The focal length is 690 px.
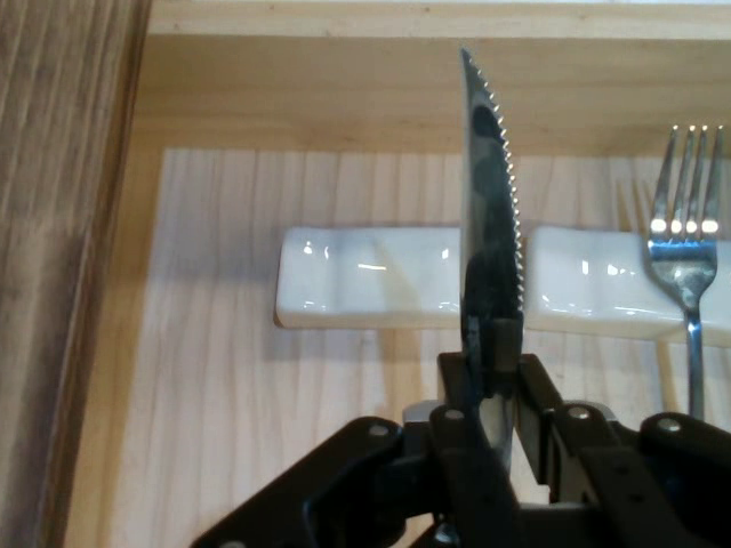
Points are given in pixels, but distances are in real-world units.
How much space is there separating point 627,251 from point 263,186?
173 millimetres

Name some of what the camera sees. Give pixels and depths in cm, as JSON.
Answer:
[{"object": "steel table knife", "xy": [489, 216], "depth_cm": 15.8}, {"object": "fork", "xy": [687, 244], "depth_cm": 29.5}]

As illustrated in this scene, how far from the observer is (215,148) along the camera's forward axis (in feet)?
1.14

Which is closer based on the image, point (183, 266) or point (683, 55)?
point (683, 55)

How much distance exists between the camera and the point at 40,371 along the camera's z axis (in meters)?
0.20

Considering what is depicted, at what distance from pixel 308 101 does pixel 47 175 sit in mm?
116

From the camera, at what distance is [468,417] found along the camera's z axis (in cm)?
13.5

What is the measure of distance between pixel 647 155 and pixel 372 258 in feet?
0.46

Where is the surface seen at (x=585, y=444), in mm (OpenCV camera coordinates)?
(39, 31, 125)

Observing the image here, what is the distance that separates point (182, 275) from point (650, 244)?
212 millimetres

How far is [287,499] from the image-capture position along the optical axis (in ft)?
0.36

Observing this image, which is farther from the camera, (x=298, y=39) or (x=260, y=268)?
(x=260, y=268)

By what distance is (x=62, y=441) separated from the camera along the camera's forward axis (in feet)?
0.66

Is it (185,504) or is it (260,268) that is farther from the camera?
(260,268)

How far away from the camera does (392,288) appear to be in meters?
0.30

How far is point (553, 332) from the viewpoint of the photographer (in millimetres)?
311

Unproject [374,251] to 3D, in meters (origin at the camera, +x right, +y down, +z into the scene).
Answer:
(0.003, -0.010, 0.307)

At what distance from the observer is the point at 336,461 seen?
122 millimetres
